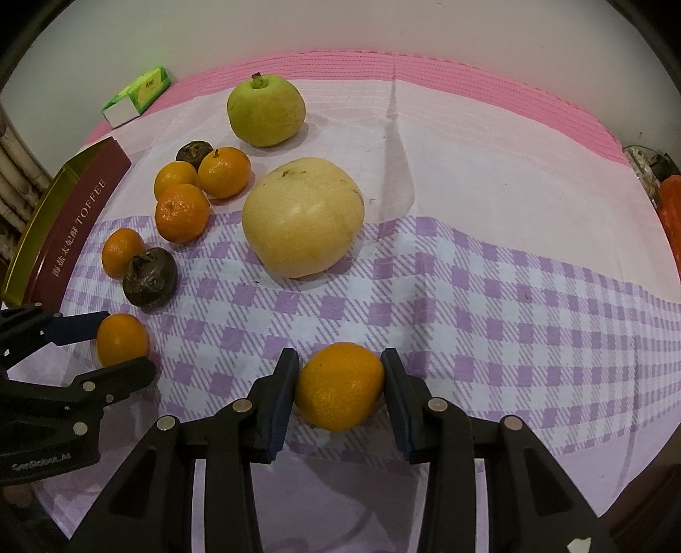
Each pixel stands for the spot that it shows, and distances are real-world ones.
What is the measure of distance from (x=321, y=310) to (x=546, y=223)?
189 millimetres

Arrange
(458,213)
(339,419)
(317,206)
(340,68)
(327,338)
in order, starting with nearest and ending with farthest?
1. (339,419)
2. (317,206)
3. (327,338)
4. (458,213)
5. (340,68)

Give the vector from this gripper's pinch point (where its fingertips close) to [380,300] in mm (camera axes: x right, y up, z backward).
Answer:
(21, 30, -8)

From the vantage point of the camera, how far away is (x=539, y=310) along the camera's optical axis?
0.433 feet

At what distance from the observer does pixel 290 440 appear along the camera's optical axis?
0.369 feet

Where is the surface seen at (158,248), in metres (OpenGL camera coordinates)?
(-0.119, 0.026, -0.142)

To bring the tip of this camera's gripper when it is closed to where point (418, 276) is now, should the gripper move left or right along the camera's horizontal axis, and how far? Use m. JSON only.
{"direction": "right", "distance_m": 0.039}

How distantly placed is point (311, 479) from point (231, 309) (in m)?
0.10

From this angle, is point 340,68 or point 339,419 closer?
point 339,419

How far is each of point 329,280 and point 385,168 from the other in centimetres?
9.9

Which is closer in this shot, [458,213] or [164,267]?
[164,267]

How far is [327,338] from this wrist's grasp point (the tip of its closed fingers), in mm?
14

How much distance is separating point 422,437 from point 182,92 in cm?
55.5

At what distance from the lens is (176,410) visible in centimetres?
11.8

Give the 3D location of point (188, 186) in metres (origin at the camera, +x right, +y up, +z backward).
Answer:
(-0.102, 0.069, -0.146)

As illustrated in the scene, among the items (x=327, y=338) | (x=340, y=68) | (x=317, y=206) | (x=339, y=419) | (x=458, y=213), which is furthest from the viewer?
(x=340, y=68)

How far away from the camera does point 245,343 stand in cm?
13.3

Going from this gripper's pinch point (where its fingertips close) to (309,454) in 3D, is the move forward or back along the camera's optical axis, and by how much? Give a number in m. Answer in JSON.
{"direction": "back", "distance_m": 0.020}

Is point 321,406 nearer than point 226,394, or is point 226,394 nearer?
point 321,406

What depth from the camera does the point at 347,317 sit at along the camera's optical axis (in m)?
0.14

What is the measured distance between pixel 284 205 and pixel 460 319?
10.3 centimetres

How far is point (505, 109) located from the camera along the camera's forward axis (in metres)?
0.23

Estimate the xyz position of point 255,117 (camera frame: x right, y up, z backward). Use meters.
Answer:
(-0.064, 0.129, -0.160)

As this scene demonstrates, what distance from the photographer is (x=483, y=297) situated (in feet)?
0.45

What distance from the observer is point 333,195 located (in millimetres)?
116

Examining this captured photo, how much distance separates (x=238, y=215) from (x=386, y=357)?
0.13m

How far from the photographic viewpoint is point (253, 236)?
0.12 meters
